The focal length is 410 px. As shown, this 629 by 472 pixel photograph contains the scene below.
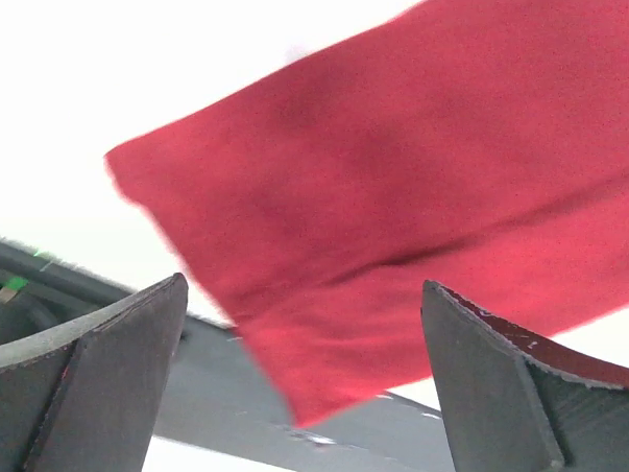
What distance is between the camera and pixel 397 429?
1.107 feet

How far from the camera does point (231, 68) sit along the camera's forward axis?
0.577 ft

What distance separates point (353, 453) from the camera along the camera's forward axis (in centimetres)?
35.0

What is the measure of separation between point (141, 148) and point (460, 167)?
159 millimetres

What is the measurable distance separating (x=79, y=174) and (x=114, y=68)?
0.056 meters

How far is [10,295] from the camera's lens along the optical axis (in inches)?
8.34

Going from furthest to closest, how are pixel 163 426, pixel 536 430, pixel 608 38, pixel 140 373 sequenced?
pixel 163 426 → pixel 608 38 → pixel 140 373 → pixel 536 430

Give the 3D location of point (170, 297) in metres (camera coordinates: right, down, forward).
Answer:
(-0.047, 0.020, 0.135)

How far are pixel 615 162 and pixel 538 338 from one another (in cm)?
18.0

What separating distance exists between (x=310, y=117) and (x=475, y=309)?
119mm

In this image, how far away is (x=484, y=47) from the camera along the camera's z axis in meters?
0.179

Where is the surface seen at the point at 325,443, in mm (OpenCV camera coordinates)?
(10, 172, 337)

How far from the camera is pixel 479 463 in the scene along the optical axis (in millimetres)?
93

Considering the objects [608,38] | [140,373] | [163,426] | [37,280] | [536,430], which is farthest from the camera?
[163,426]

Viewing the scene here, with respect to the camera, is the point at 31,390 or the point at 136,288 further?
the point at 136,288

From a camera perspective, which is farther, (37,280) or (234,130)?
(37,280)

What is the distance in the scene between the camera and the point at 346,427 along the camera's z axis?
0.327 metres

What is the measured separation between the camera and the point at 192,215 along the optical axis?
214mm

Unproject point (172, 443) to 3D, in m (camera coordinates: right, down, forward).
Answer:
(-0.114, 0.166, 0.325)

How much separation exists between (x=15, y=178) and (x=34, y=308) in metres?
0.070

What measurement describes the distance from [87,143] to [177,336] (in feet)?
0.350

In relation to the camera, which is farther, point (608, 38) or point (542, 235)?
point (542, 235)

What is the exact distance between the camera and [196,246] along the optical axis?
0.225 meters
